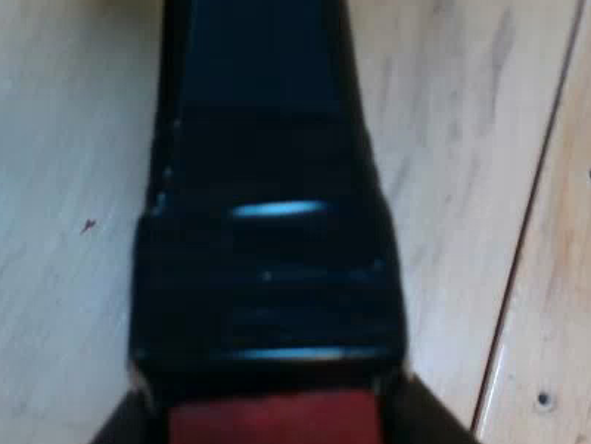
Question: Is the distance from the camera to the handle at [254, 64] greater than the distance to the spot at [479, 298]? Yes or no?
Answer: no

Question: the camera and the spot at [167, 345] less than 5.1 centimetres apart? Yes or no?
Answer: no

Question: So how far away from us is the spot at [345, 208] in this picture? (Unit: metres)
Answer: The spot at [345, 208] sits about 0.090 metres away.

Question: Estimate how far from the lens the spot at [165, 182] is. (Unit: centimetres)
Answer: I'd estimate 9.0 centimetres.

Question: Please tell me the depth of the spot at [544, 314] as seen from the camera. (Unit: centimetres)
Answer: Approximately 27.0 centimetres.

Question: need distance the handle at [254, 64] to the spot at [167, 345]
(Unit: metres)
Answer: Roughly 0.033 metres in a straight line.

